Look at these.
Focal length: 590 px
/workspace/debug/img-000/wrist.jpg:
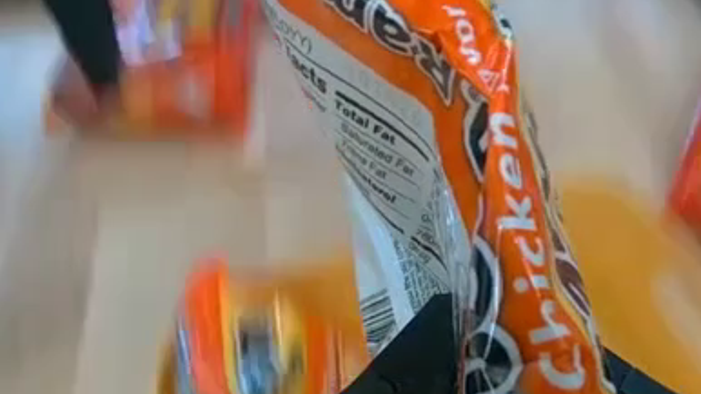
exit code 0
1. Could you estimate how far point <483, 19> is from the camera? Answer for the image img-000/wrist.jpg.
That's 0.083m.
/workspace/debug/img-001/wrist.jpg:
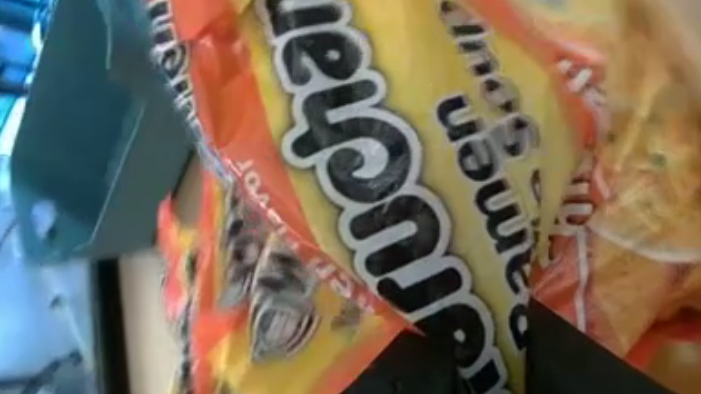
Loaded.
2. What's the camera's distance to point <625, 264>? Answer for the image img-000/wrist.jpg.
Its depth is about 0.303m.
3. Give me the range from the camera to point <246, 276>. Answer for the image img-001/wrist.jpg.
About 0.173m.
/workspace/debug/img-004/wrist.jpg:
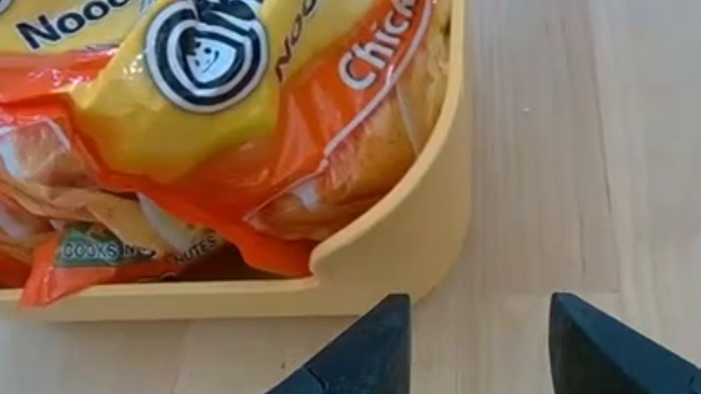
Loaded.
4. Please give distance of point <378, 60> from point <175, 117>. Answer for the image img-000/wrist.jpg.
My estimate is 0.298m.
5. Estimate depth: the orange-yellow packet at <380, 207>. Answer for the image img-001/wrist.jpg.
Around 0.084m.
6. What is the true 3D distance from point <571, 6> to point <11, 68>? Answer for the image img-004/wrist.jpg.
Approximately 0.183m.
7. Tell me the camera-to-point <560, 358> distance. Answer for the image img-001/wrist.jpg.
Its depth is about 0.074m.
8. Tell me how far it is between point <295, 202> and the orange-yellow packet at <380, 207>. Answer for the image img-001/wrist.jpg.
0.013m
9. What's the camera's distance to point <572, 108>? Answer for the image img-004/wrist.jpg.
The depth is 0.195m.
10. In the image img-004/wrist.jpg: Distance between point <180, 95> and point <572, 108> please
approx 0.134m
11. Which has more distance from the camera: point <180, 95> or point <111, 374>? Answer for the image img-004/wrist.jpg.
Point <111, 374>, it's more distant.
